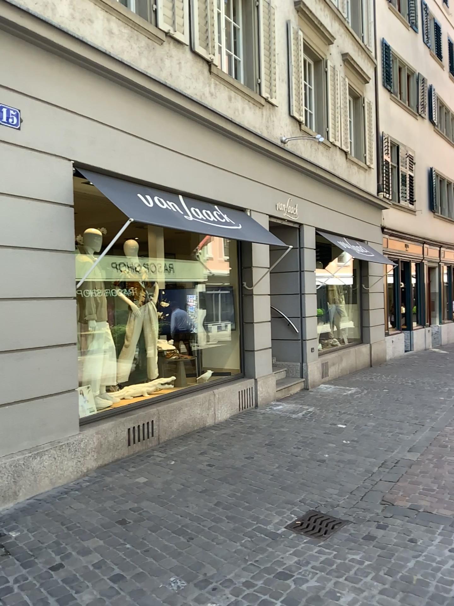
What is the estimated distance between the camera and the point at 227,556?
10.3ft

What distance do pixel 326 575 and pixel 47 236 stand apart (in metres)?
3.23

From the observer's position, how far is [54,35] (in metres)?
4.12

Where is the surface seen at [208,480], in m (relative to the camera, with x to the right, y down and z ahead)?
(-0.17, 1.54, 4.35)

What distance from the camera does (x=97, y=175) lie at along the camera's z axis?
4.59 metres

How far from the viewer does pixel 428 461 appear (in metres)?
4.77

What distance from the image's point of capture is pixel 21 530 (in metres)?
3.47

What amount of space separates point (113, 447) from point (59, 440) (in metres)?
0.69

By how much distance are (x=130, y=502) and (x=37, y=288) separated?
6.07 ft

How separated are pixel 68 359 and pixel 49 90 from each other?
7.51 feet

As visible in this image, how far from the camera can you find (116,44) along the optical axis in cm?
463

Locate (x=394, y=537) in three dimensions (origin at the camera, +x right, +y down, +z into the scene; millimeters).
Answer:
(1112, 1571, 3359)

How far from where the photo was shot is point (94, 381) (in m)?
4.80

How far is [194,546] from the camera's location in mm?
3258

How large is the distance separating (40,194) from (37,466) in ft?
7.26

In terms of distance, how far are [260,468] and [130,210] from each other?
8.92ft

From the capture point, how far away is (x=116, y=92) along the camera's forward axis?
4812mm

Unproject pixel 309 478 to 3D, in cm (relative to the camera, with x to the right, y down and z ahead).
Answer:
(72, 156, 446)
